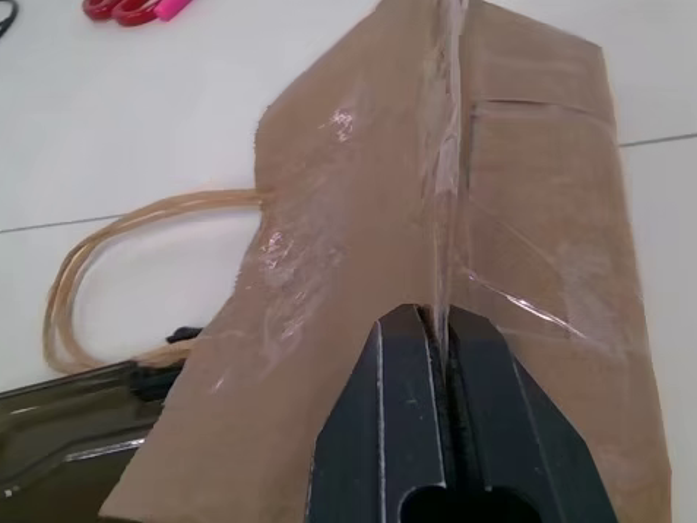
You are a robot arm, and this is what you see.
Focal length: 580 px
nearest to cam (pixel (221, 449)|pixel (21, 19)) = pixel (221, 449)
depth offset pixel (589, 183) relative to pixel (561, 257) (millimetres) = 26
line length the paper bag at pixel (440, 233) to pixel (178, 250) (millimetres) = 189
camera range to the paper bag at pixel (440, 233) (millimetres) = 91
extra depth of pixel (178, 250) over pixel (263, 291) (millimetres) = 111
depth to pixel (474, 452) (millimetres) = 61
